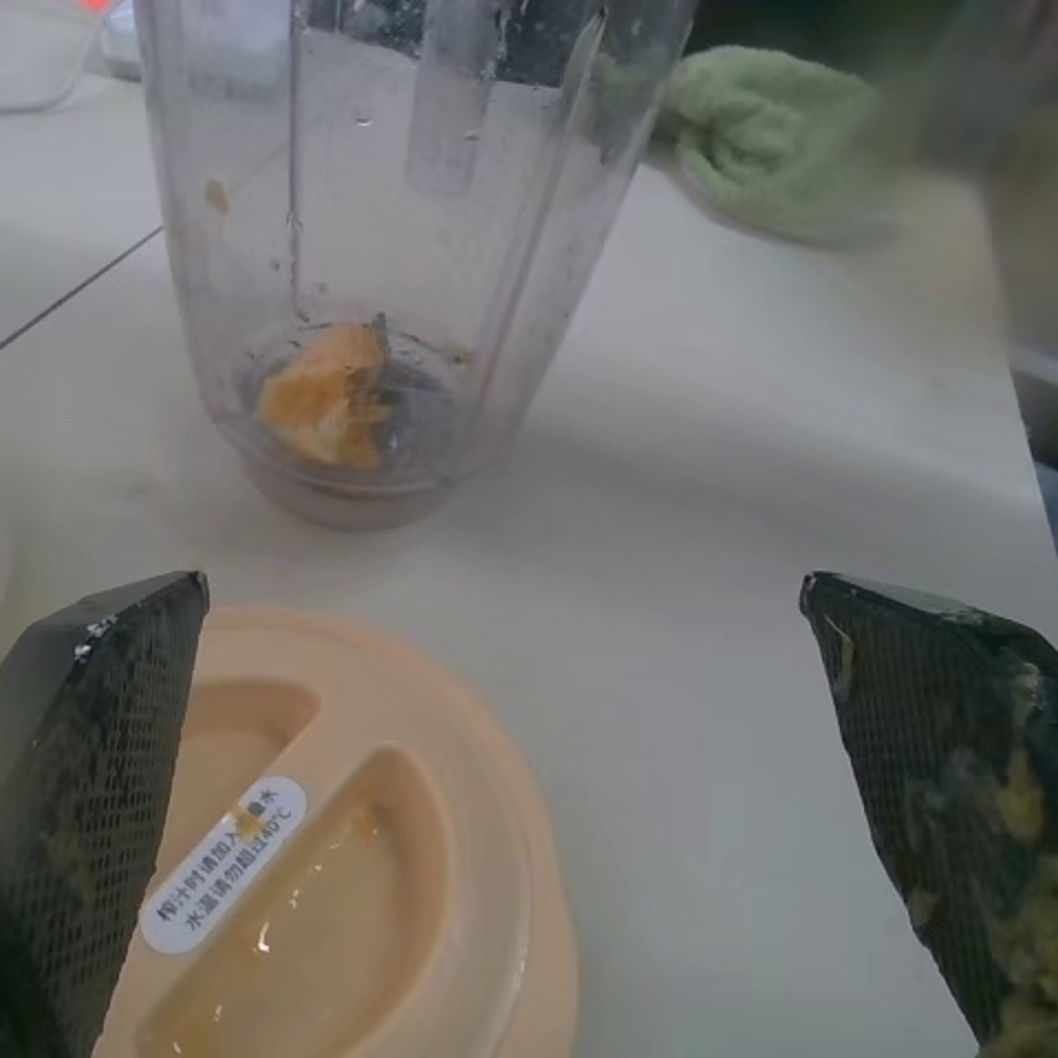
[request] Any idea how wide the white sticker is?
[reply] That'd be about 12mm.
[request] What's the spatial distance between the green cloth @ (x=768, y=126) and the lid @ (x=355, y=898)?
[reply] Around 458mm.
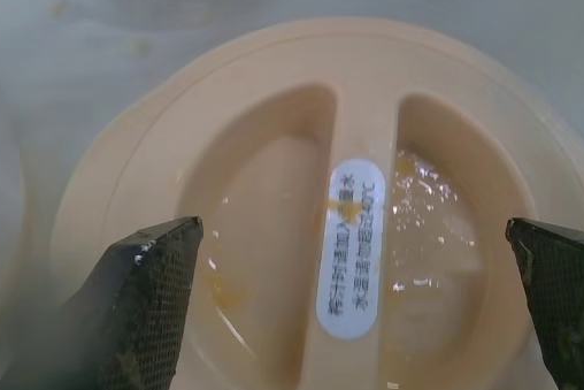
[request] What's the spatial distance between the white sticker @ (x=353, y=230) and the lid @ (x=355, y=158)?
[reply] Around 17mm.
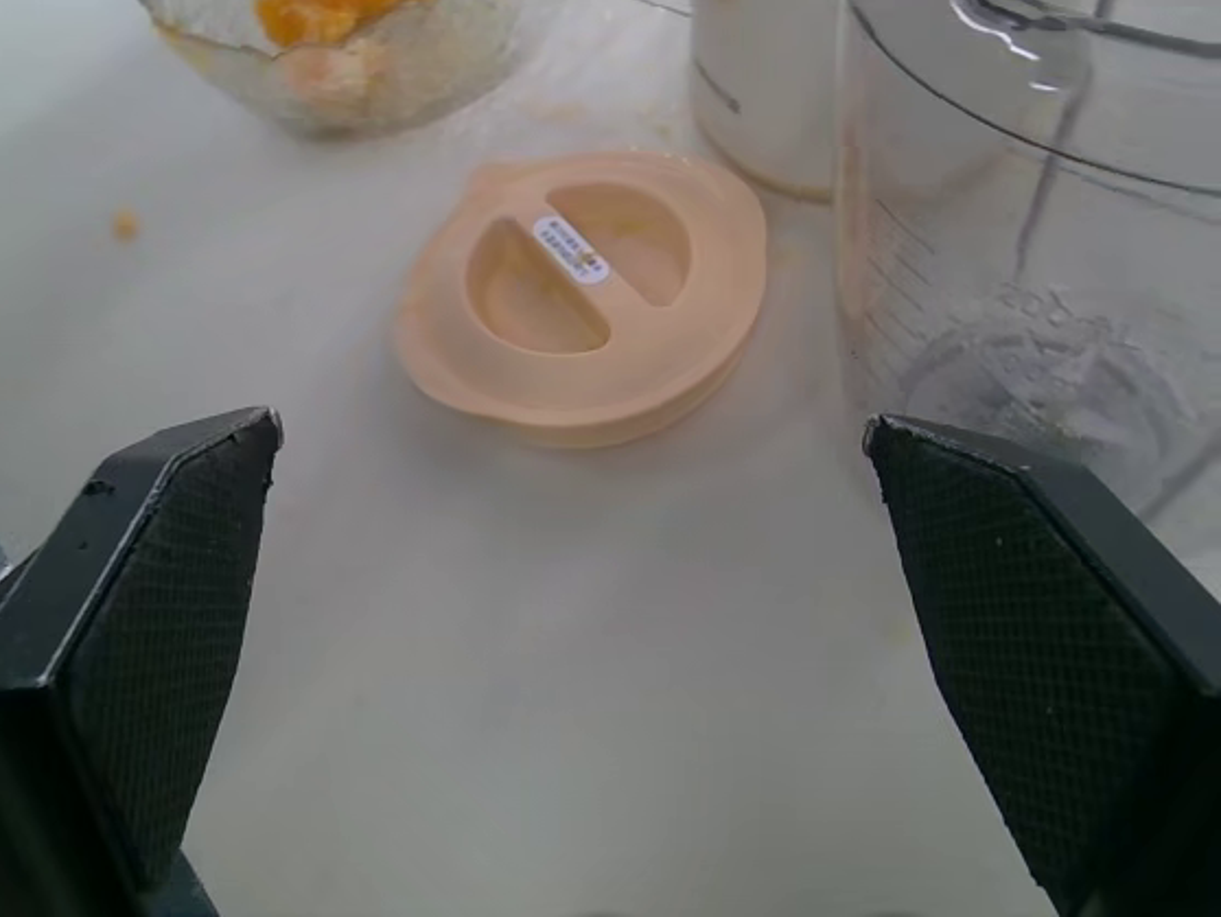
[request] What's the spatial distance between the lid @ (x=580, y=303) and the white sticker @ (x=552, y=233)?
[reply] Around 31mm.
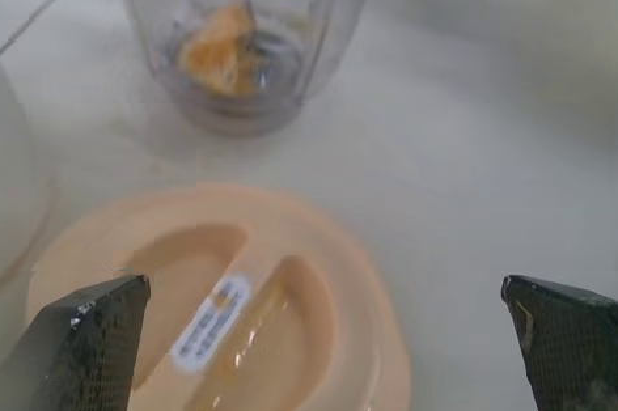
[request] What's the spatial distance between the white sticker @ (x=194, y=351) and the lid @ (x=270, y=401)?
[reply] Around 30mm.
